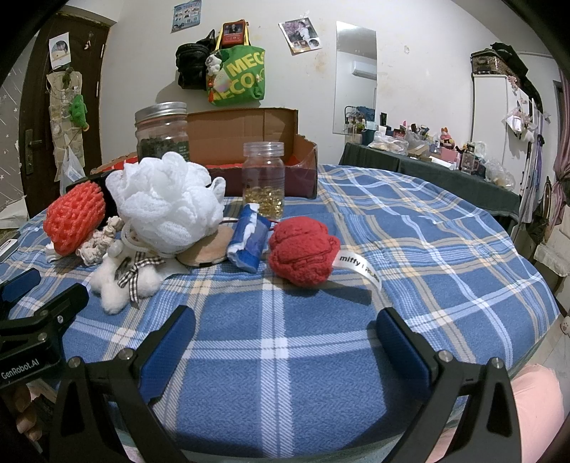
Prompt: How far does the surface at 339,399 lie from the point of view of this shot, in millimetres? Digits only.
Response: 73

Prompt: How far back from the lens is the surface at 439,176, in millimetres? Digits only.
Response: 750

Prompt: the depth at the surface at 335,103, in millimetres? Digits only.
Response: 1157

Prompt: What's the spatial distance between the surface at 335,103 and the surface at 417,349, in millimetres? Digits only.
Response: 1480

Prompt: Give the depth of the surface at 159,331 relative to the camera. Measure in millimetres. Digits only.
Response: 78

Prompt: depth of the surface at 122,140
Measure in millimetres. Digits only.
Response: 1126

